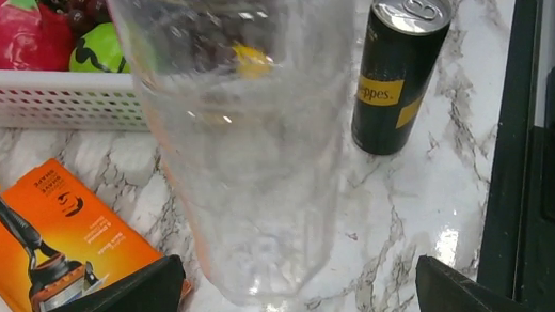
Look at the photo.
Q1. To bring the orange snack pack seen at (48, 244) and the gripper together by moving only the orange snack pack, which way should it go in the camera view: right or left?
a: right b: left
A1. a: right

Q2. Should a stitched panorama frame go on the right or left edge to reveal more space on the silver lid's side of the gripper?
a: right b: left
A2. a: right

Q3. If the gripper drifted off the orange snack pack and ended up over the silver lid, which way did it drift, right or left?
a: left b: right
A3. b: right

Q4. If rows were numbered upward starting from the bottom edge, which of the silver lid or the orange snack pack would be in a higher-numbered row?
a: the orange snack pack b: the silver lid
A4. b: the silver lid

Q5. With a dark bar growing down from the image's top, would the silver lid stay uncovered longer than the orange snack pack?
a: yes b: no
A5. b: no

